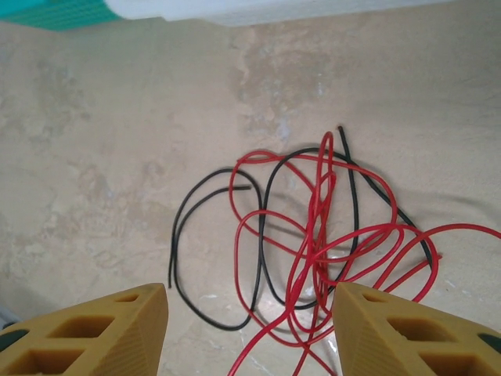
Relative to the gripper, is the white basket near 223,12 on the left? yes
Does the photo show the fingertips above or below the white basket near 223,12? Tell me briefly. The fingertips appear below the white basket near 223,12 in the photo.
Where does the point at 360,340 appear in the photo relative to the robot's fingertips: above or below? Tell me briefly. The point at 360,340 appears below the robot's fingertips in the photo.
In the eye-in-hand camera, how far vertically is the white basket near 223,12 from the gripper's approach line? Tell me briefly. I'd say 82 mm up.
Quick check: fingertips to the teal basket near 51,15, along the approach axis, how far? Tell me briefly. Approx. 294 mm.
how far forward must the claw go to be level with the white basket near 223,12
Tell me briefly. 125 mm forward.
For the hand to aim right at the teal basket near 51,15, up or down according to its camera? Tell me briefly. Needs to go up.
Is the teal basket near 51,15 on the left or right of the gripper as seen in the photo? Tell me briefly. My answer: left.
